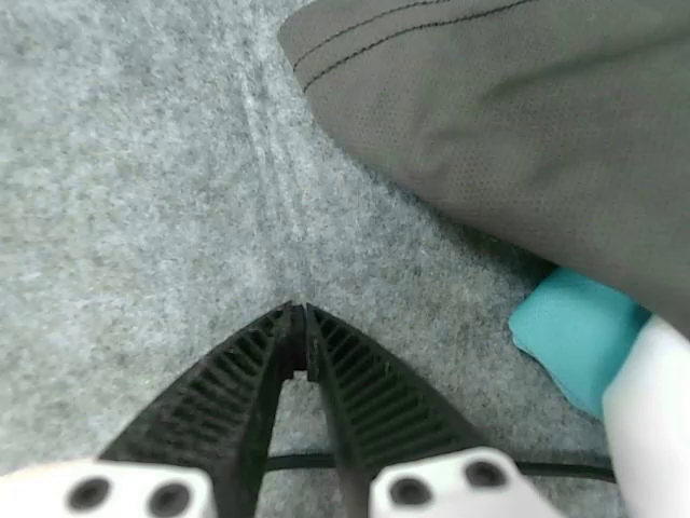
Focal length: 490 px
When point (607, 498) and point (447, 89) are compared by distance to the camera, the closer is point (447, 89).
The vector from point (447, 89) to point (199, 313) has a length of 4 inches.
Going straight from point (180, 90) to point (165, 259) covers 2 inches.
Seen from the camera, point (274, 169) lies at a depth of 6 inches.
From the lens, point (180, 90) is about 6 inches away.
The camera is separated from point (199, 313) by 6 inches.
